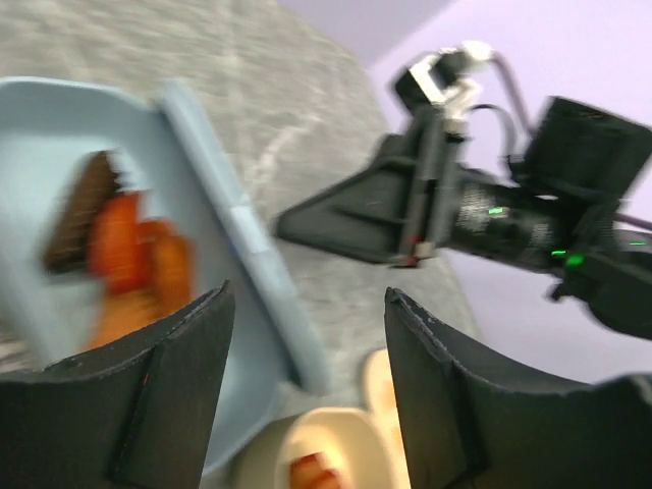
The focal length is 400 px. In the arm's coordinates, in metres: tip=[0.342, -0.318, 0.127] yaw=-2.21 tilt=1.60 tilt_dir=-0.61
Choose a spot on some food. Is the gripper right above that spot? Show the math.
Food: pixel (96, 185)
Where the gripper would land: (154, 373)
Error right in the picture ≈ -0.070 m
Error up in the picture ≈ 0.060 m
Picture right, in the arm's axes = (cos(yaw), sin(yaw)) = (cos(-2.21), sin(-2.21)) = (-0.597, -0.803)
Picture up, in the arm's axes = (-sin(yaw), cos(yaw)) = (0.803, -0.597)
Move = error right × picture right + error up × picture up = -0.070 × (-0.597, -0.803) + 0.060 × (0.803, -0.597) = (0.090, 0.020) m
New position = tip + move = (0.342, -0.318) + (0.090, 0.020) = (0.432, -0.298) m
Length of the move = √(0.090² + 0.020²) = 0.092 m
Lined up (within 0.02 m)? 0.092 ≥ 0.02, so no
